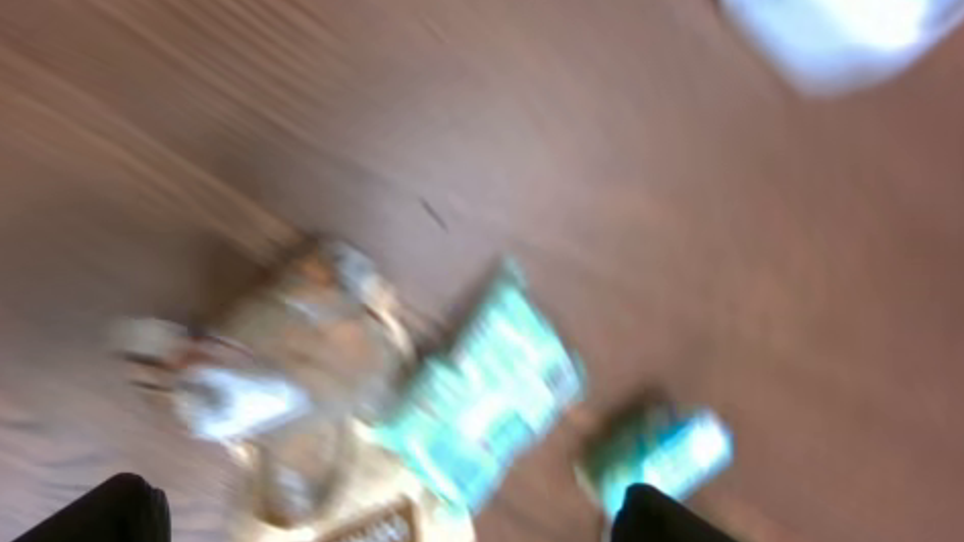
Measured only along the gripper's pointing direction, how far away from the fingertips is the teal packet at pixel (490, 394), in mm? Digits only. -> 234
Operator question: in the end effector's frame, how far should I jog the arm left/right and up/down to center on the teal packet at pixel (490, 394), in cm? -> right by 5.8 / down by 14.7
